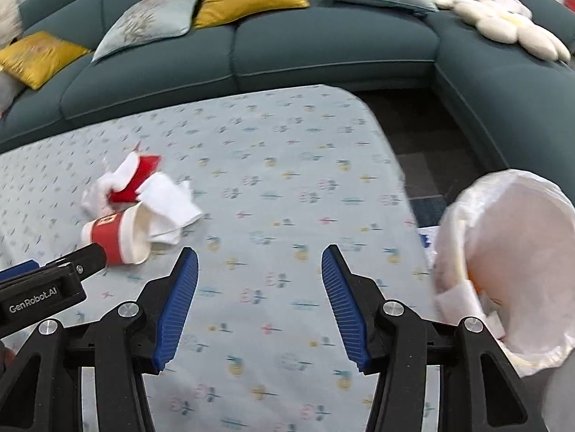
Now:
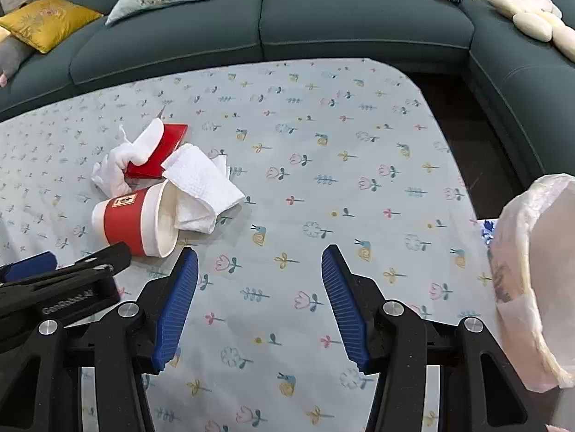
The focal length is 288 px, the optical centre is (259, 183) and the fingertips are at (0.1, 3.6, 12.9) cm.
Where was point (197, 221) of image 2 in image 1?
[165, 234]
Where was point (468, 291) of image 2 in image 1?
[403, 285]
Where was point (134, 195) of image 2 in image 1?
[114, 215]
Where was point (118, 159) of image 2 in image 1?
[101, 186]
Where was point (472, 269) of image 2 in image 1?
[407, 265]
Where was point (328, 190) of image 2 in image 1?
[273, 205]
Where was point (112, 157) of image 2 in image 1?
[97, 185]
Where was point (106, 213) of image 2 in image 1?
[92, 231]
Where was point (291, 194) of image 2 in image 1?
[241, 209]
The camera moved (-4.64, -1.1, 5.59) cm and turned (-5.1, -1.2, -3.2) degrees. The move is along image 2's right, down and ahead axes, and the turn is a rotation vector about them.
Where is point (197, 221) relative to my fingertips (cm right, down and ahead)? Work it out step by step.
Match in image 1: (165, 234)
Lens distortion: too large to triangulate
Depth by eye ≈ 26.5 cm
Right of the camera ≈ -5.9 cm
Down from the camera ≈ 3.6 cm
Offset = (right, down, depth) − fingertips = (-5.9, 3.6, 26.5) − (0.1, 3.6, 12.9) = (-6.0, 0.0, 13.6) cm
Would the fingertips close on that exact spot? no
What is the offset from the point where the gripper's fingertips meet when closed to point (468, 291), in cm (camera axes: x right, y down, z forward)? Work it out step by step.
Match in image 1: (403, 285)
Lens distortion: too large to triangulate
Depth by eye ≈ 19.4 cm
Right of the camera ≈ 18.7 cm
Down from the camera ≈ 9.7 cm
Offset = (right, down, depth) − fingertips = (18.7, 9.7, 19.4) − (0.1, 3.6, 12.9) = (18.6, 6.1, 6.5) cm
Would the fingertips close on that exact spot? no
